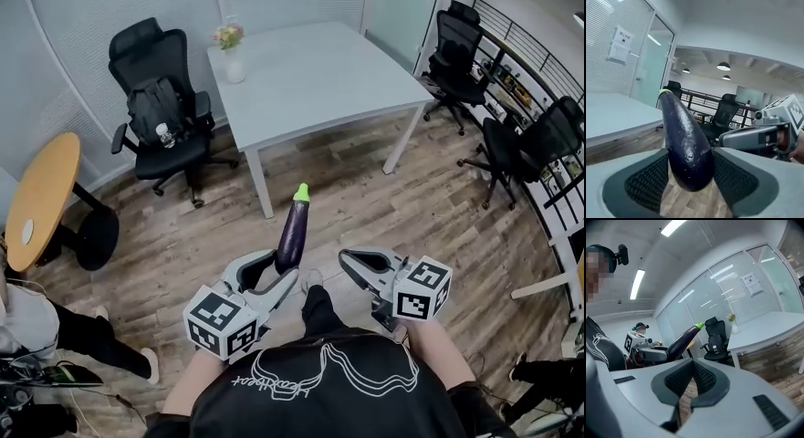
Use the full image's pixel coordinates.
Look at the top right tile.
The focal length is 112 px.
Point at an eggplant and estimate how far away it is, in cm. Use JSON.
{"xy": [684, 142], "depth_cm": 9.6}
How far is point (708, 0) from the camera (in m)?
2.651
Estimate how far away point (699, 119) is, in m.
2.306
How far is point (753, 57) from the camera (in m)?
2.438
